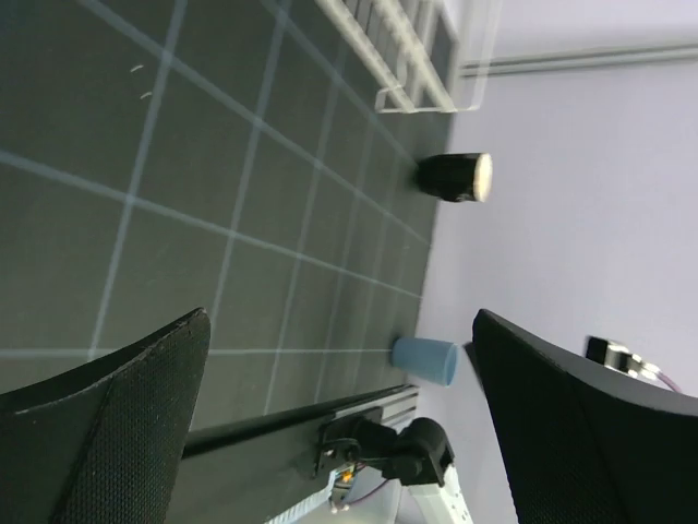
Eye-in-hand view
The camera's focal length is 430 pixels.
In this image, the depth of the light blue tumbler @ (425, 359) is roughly 28.9 inches.
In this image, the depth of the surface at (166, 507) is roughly 4.5 inches.
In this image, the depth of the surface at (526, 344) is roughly 4.3 inches.
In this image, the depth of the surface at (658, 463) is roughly 2.5 inches.
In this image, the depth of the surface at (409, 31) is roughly 16.2 inches.
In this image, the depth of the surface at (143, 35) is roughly 11.5 inches.
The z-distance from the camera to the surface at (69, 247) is 10.6 inches.
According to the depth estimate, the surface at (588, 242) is 32.4 inches from the camera.
